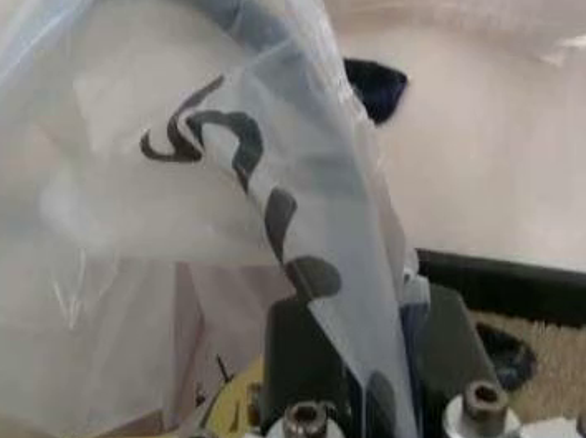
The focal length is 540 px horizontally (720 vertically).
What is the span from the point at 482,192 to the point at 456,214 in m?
0.030

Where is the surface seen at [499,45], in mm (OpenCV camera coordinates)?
(140, -88, 374)

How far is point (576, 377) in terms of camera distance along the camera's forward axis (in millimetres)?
452

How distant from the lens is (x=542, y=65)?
0.371 meters

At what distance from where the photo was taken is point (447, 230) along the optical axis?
48.0 centimetres

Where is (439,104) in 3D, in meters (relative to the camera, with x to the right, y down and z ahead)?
(0.113, -0.065, 0.420)

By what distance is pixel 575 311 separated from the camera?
0.468 m

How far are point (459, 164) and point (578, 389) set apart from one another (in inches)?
6.95

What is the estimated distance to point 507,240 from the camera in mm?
461

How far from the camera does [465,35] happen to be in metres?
0.381

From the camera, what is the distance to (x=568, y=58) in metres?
0.362

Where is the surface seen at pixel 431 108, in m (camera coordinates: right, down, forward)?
(0.107, -0.064, 0.424)

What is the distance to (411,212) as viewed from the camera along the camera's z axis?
0.485 meters

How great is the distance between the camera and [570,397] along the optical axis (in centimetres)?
44.3
